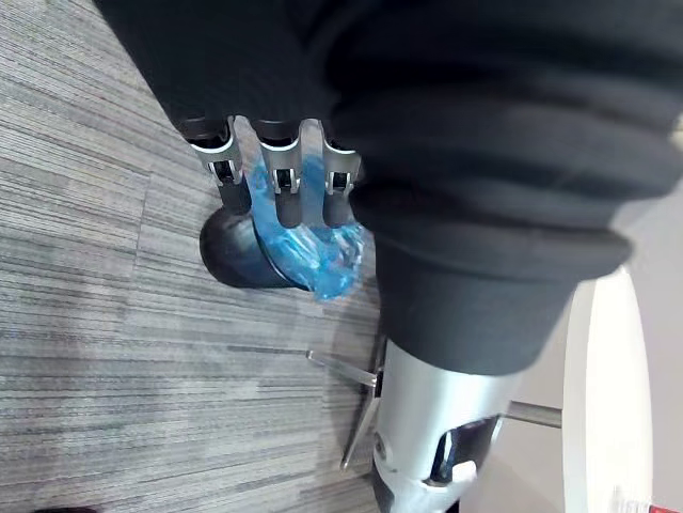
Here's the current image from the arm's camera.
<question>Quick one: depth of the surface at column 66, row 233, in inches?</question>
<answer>About 18.7 inches.</answer>
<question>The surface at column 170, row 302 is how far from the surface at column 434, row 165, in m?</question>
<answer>About 0.607 meters.</answer>
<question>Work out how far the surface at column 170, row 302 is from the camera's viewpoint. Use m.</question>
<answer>I'd estimate 0.565 meters.</answer>
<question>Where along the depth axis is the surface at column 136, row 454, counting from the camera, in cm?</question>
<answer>52.6 centimeters, roughly.</answer>
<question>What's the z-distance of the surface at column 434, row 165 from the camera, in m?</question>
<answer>About 0.061 meters from the camera.</answer>
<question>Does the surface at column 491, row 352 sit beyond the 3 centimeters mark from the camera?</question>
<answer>yes</answer>
